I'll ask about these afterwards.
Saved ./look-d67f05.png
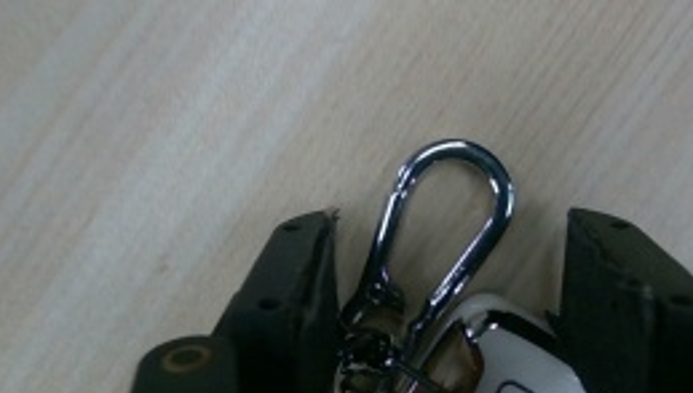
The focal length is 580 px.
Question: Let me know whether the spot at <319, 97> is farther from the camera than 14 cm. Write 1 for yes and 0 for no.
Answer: 0

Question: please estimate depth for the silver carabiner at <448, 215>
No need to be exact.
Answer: 11 cm, roughly.

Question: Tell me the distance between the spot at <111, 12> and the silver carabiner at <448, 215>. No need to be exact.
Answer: It's about 7 cm.

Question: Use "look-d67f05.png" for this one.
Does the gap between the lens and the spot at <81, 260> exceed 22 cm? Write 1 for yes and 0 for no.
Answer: 0

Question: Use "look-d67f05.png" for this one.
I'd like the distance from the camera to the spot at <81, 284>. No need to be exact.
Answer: About 12 cm.

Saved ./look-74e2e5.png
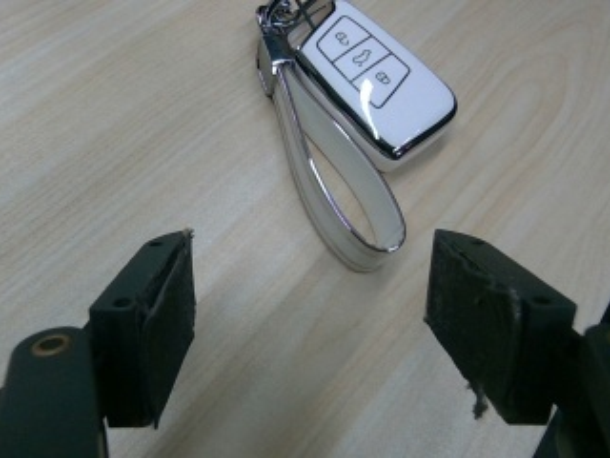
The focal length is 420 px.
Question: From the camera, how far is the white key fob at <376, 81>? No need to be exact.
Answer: It's 14 cm away.

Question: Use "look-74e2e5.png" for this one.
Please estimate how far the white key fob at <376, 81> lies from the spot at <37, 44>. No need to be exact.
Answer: That's roughly 13 cm.

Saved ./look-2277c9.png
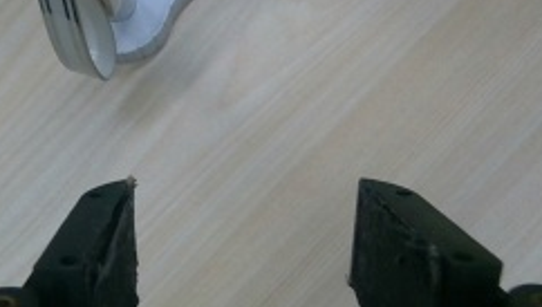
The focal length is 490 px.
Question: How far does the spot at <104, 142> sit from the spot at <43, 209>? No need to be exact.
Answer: The distance is about 5 cm.

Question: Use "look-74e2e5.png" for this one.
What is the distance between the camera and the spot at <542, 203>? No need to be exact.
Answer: The depth is 16 cm.

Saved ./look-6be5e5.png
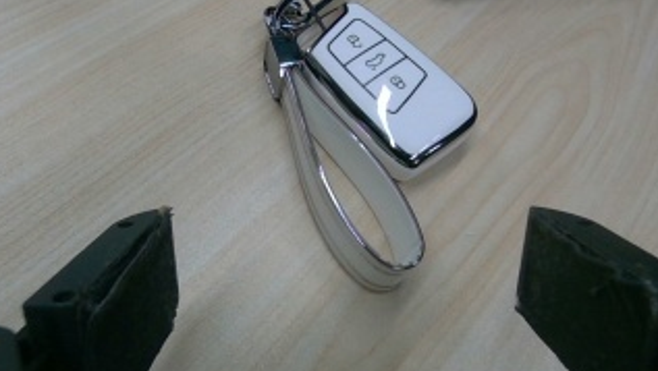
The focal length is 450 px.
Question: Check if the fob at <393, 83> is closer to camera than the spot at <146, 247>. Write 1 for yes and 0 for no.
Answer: 0

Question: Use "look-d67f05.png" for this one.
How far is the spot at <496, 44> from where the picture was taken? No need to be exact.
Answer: 11 cm from the camera.

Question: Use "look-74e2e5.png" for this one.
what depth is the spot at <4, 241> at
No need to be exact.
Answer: 12 cm, roughly.

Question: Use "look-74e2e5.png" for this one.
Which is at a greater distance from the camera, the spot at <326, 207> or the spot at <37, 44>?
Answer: The spot at <37, 44>, I'd say.

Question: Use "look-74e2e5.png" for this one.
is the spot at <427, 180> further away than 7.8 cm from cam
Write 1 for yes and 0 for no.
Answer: 1

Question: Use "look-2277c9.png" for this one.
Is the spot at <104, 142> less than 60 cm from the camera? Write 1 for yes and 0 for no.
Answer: 1

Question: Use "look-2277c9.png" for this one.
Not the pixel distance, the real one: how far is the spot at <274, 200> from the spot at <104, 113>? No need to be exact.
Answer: About 11 cm.

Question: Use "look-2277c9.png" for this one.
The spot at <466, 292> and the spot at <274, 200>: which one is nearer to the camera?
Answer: The spot at <466, 292> sits closer.

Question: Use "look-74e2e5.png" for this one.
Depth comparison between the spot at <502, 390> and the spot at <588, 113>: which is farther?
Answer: The spot at <588, 113>, by depth.

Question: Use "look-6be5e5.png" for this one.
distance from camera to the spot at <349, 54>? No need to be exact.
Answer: I'd estimate 15 cm.

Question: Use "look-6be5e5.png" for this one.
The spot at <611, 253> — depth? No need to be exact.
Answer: About 7 cm.

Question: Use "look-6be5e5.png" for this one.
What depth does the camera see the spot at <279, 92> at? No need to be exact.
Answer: 15 cm, roughly.

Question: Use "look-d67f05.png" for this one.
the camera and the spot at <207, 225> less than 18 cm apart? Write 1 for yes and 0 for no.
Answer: 1

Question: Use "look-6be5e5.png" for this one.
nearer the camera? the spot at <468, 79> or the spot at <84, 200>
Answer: The closer one is the spot at <84, 200>.

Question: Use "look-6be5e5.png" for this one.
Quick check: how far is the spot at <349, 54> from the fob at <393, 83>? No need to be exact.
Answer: About 2 cm, straight-line.

